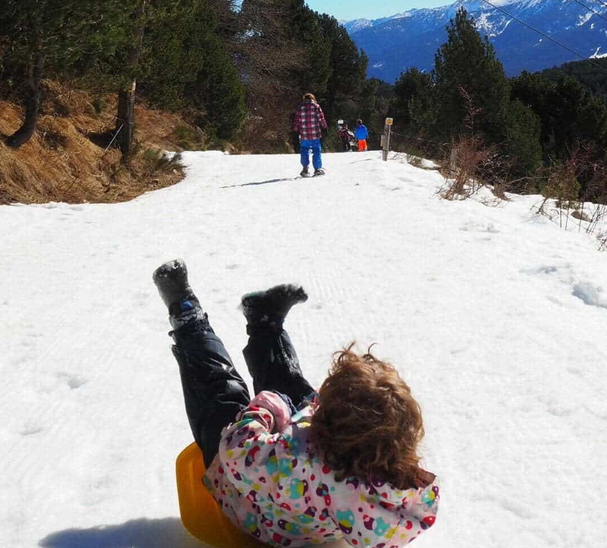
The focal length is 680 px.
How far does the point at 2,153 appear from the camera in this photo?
872 cm

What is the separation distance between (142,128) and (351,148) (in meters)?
11.1

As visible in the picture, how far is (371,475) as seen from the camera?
206cm

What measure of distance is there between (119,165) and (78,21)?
12.5 ft

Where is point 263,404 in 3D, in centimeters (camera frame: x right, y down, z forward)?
(-14, 44, 232)

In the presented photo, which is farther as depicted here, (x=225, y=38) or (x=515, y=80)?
(x=515, y=80)

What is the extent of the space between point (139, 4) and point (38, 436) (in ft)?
29.5

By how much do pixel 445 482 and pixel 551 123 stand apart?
36.2 m

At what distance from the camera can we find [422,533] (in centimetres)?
257

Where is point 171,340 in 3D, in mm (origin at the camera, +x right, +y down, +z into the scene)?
(-846, 423, 4359)

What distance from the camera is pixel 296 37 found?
3276 cm

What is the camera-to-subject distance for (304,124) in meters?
12.6

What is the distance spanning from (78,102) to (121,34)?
4.43 meters

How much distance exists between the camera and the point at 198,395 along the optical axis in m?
2.56

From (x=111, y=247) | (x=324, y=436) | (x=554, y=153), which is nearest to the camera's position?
(x=324, y=436)

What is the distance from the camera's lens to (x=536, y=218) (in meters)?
10.6

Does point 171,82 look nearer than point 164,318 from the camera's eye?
No

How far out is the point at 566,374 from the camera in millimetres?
3796

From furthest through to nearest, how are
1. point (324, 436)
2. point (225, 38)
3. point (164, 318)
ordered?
point (225, 38) > point (164, 318) > point (324, 436)

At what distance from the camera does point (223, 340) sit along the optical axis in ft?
15.0

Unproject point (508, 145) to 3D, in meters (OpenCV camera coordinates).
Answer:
(6.95, -4.38, 23.17)

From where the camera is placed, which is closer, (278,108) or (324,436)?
(324,436)

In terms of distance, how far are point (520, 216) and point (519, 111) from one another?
1679cm
